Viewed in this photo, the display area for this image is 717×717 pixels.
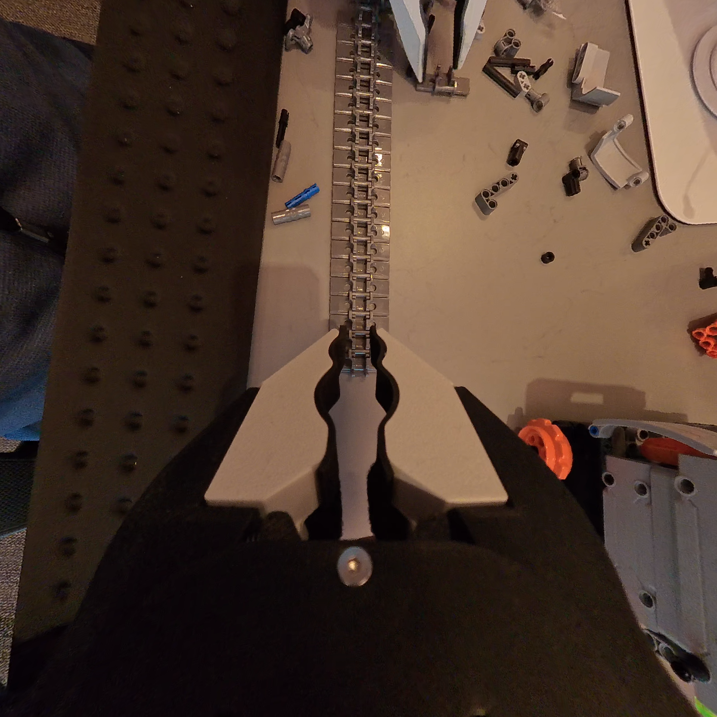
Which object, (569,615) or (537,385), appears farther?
(537,385)

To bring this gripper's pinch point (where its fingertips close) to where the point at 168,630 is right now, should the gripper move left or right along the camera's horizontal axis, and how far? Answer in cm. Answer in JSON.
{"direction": "left", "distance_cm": 2.7}

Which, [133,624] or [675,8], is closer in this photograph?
[133,624]

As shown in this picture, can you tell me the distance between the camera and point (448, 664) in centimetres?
4.0

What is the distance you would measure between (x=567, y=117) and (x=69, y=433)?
378 mm

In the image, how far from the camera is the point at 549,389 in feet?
0.69

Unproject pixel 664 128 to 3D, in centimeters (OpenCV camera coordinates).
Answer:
(23.2, -17.5, 22.8)

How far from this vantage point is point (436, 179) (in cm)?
20.7

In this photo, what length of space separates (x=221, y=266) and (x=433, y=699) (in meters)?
0.18

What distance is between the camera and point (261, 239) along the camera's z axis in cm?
18.7

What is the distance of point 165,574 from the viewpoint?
5.1cm

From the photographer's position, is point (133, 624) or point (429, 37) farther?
point (429, 37)

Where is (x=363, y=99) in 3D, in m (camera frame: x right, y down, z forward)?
(0.003, -0.174, 0.203)

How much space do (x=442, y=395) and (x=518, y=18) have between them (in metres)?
0.31

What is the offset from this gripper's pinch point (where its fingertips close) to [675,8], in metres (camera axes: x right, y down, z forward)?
(0.247, -0.258, 0.082)

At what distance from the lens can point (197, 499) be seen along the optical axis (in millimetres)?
63

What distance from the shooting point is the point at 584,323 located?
216 mm

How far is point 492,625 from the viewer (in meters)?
0.04

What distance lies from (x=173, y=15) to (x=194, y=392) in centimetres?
21.2

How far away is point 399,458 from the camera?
7.2 centimetres

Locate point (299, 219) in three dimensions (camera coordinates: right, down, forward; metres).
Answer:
(-0.038, -0.090, 0.194)

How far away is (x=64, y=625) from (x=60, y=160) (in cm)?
26.2

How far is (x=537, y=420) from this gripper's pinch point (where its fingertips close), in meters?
0.13

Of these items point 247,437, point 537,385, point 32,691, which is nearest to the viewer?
point 32,691

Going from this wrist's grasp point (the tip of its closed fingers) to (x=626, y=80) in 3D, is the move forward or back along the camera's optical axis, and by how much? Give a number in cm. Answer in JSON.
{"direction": "forward", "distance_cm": 7.7}

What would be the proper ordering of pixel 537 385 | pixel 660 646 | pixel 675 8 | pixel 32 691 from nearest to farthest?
pixel 32 691
pixel 660 646
pixel 537 385
pixel 675 8

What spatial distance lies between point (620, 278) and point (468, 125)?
156 mm
